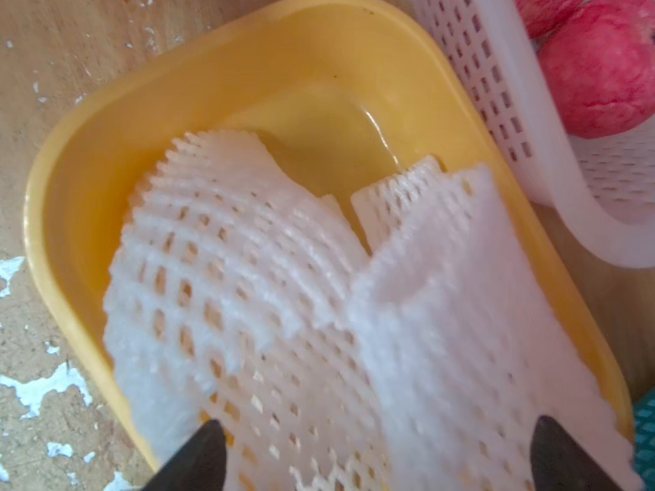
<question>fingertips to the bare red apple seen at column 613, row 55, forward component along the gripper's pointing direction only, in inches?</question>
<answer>6.0</answer>
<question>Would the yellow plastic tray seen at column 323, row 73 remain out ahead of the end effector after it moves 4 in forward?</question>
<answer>Yes.</answer>
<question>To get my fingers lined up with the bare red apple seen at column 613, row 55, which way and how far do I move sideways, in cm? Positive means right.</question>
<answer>+11.6</answer>
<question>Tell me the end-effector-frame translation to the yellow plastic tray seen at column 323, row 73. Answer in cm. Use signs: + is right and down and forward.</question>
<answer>-3.2, -5.5, +15.4</answer>
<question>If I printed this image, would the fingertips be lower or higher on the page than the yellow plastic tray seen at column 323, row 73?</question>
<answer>Lower.</answer>
